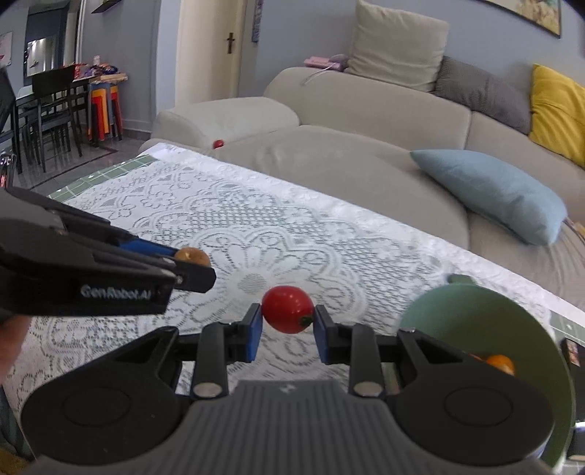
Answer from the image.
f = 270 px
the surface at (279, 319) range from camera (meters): 0.139
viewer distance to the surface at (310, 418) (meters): 0.045
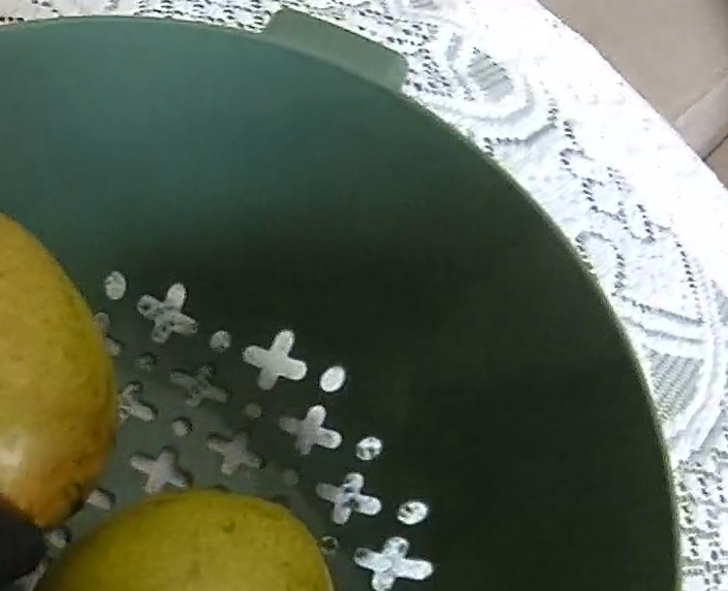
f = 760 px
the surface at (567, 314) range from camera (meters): 0.158
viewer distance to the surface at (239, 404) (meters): 0.205
